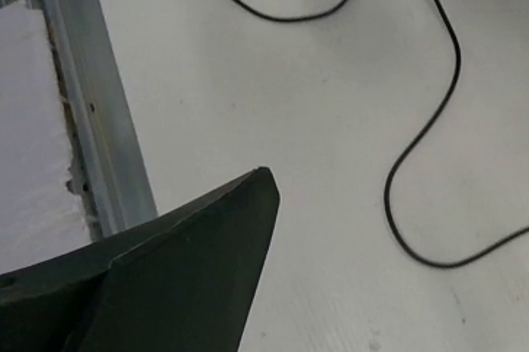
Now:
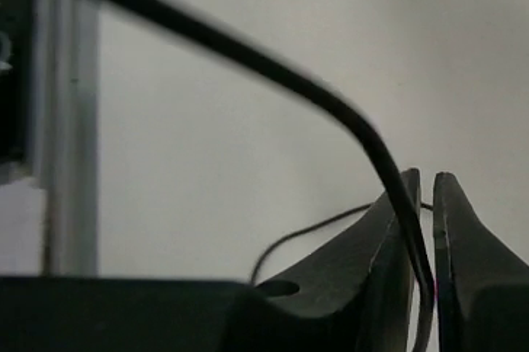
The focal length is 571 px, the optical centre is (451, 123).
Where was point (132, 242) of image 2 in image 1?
[148, 43]
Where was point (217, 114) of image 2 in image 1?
out of view
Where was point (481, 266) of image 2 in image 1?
on the gripper
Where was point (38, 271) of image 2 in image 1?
[54, 79]
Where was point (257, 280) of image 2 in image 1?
on the gripper
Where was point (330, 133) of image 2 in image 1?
out of view
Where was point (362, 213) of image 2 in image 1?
on the gripper
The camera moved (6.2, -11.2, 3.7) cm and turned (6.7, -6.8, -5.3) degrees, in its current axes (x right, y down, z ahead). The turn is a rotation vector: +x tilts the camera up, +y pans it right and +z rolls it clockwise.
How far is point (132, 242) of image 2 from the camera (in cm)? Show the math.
Same point in image 1: (148, 43)
Lens distortion: small
Corrected for the turn = (148, 43) rotated by (-6.7, 6.8, 5.3) degrees = (238, 90)
Parallax in y = 90 - 242 = -152 px
Pixels from centre = 90 - 123 = -33 px
Depth = (focal length * move down - pixels from centre * move ahead) / parallax = (571 * (-11.2) - (-33) * 3.7) / (-152) = (-6395.2 - (-122.1)) / (-152) = -6273.1 / (-152) = 41.3 cm
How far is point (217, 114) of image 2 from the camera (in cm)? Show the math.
Same point in image 1: out of view, so can't triangulate
Estimated depth ~ 45.2 cm
